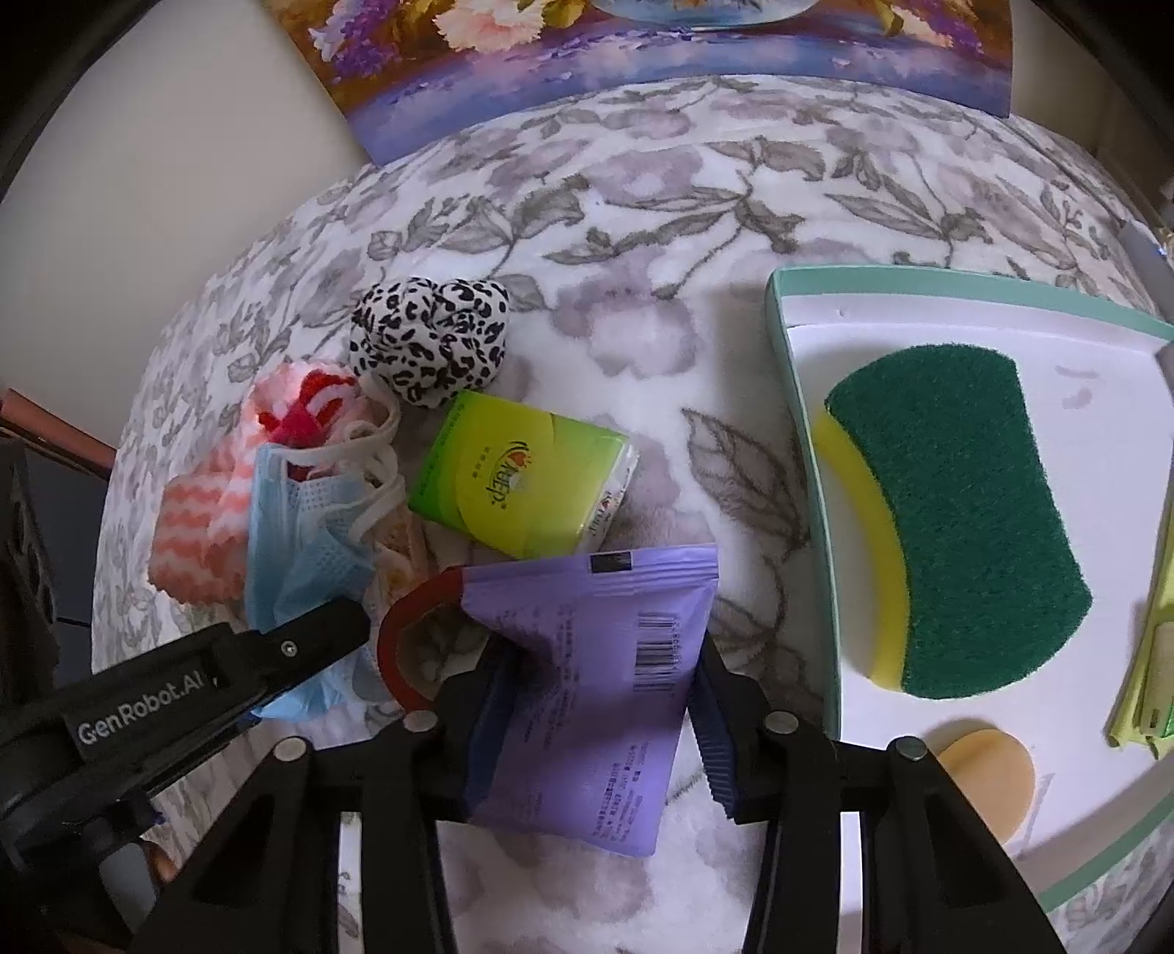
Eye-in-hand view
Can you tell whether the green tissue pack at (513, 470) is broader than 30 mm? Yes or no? yes
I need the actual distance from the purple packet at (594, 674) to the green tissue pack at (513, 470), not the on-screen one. about 6.4 cm
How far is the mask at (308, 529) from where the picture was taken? about 12.6 cm
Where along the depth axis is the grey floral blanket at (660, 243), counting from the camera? about 16.7 cm
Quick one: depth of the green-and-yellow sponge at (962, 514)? about 8.6 cm
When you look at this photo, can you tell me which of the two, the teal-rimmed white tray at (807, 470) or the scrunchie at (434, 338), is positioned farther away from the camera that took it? the scrunchie
